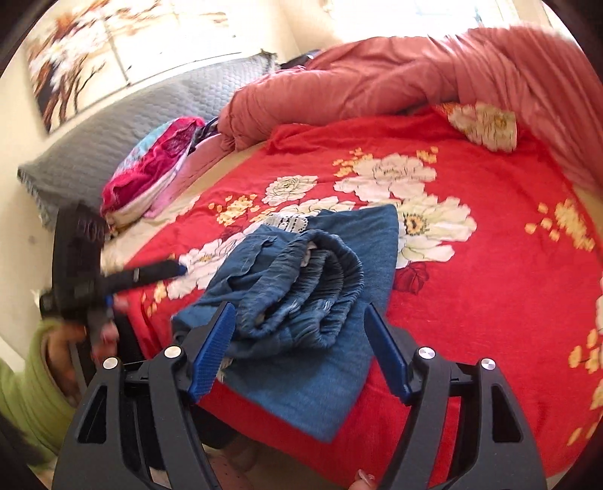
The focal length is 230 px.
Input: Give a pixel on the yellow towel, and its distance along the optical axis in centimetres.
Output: not in the image
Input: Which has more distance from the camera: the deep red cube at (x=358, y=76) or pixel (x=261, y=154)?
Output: not in this picture
Input: Which of pixel (x=385, y=152) or pixel (x=135, y=118) is the shorter distance from the camera?
Output: pixel (x=385, y=152)
Input: Tell me the distance from the camera to the bunched pink duvet at (x=377, y=75). Give it in centimetres.
Output: 47.9 centimetres
